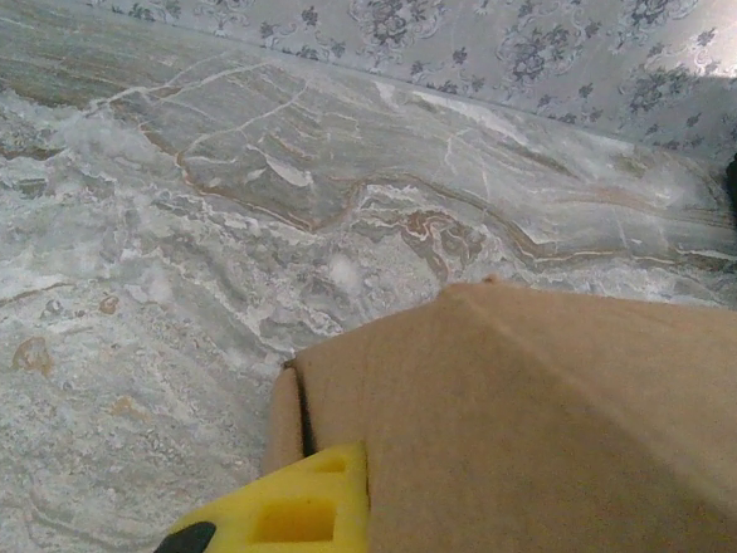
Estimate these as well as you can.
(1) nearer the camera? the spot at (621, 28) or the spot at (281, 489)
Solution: the spot at (281, 489)
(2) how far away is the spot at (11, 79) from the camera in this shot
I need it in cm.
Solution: 25.7 cm
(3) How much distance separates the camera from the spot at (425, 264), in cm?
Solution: 27.9 cm
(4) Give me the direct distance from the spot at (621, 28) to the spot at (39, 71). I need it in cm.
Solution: 38.5 cm
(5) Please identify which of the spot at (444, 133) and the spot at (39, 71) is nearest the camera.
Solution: the spot at (39, 71)
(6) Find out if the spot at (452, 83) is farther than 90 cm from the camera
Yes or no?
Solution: no
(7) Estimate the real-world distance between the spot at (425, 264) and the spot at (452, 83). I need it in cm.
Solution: 19.2 cm
